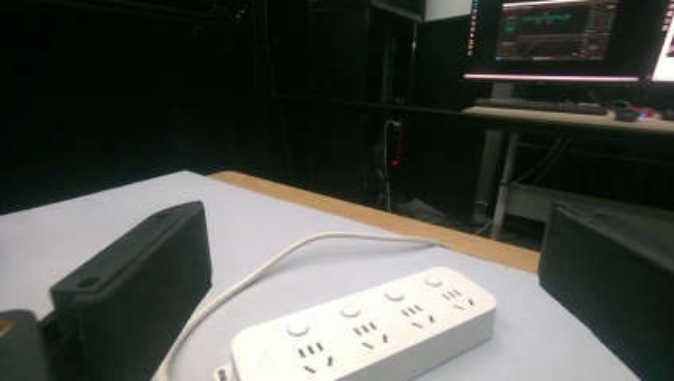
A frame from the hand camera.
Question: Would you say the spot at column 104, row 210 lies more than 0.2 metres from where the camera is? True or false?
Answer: true

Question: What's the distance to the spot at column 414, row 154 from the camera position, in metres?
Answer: 2.192 metres

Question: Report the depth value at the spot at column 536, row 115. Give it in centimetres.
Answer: 116.1 centimetres

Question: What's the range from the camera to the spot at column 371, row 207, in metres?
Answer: 2.030 metres

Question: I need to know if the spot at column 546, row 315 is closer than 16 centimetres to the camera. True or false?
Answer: false

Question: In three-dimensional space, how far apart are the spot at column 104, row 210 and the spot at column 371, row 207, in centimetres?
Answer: 162.5 centimetres

